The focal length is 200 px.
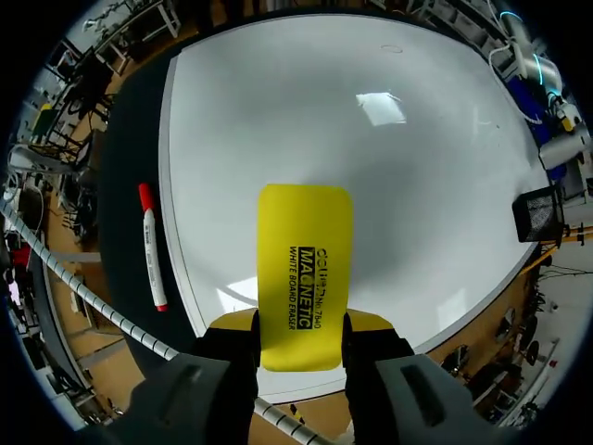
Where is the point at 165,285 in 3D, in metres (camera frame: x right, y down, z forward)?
(-0.151, 0.065, 0.172)

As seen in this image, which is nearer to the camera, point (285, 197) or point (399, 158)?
point (285, 197)

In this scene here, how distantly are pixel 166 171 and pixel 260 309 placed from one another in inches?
7.67

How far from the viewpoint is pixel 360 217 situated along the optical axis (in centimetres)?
17.5

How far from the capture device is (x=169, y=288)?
0.172 m

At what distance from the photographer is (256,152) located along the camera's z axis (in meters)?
0.181

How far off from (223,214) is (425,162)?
8.77 inches

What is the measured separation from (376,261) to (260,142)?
16.3 cm

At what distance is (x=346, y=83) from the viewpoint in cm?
19.1

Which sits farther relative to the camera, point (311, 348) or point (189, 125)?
point (189, 125)

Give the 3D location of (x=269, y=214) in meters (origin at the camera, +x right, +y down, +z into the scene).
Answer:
(-0.015, -0.006, 0.089)

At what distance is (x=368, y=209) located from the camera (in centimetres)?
17.5

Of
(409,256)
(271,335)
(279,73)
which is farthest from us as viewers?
(279,73)

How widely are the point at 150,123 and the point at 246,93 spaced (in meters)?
0.153

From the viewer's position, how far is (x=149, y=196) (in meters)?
0.177

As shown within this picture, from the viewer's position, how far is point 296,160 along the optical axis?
18.0 centimetres

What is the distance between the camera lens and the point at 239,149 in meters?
0.182

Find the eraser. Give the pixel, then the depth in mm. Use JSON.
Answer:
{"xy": [305, 260], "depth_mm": 89}
